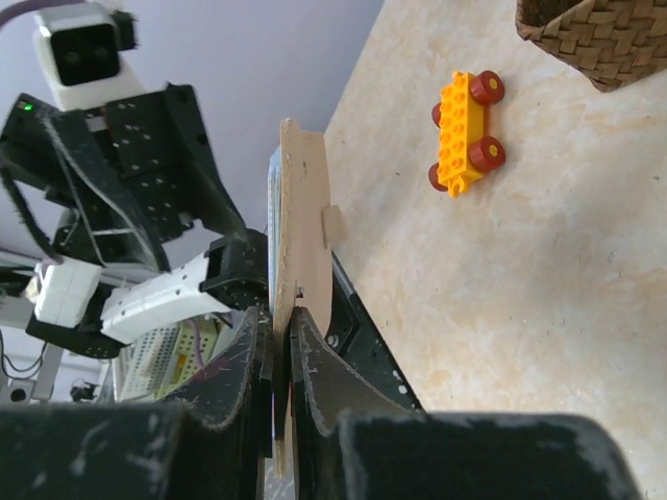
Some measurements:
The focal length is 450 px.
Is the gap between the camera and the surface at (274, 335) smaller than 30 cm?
Yes.

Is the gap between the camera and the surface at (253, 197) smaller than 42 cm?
No.

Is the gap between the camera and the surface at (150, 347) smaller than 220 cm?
Yes.

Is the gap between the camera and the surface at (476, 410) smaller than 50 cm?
Yes.

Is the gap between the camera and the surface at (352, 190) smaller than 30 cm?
No.

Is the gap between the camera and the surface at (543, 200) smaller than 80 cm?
Yes.

